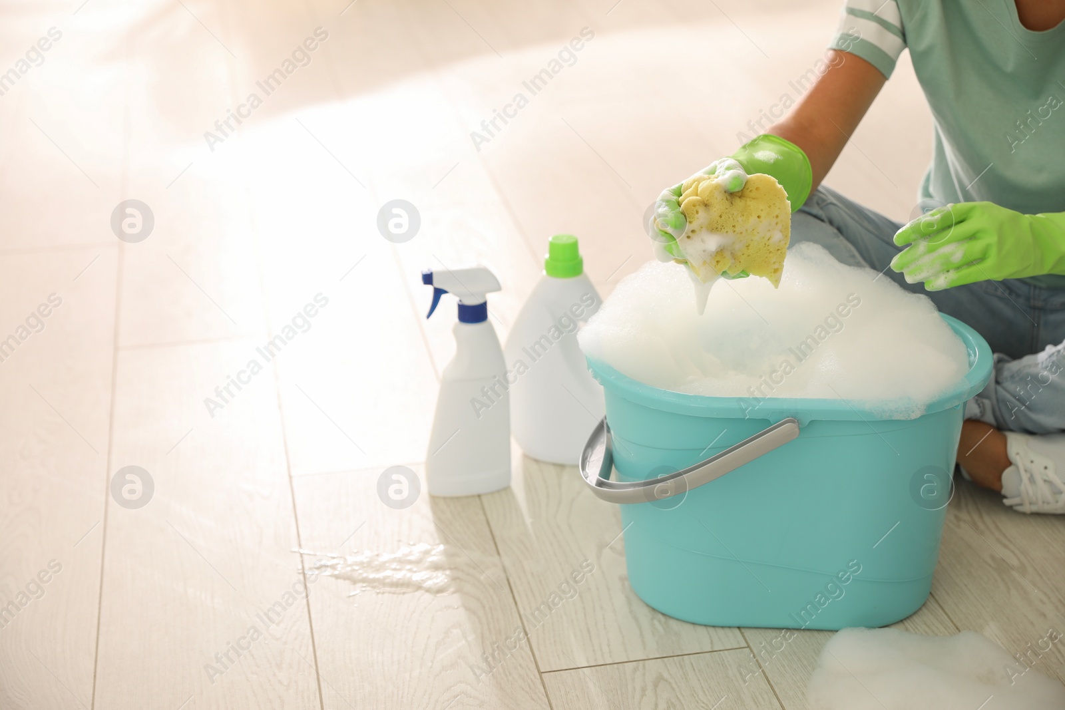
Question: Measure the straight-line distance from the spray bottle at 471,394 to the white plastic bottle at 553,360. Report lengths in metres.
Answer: 0.10 m

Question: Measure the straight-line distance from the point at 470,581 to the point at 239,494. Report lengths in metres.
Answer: 0.31 m

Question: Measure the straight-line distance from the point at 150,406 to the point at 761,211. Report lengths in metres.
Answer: 0.84 m

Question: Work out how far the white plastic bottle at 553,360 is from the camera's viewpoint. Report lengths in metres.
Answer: 1.75 m

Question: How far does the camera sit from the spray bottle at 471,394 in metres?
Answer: 1.72 m

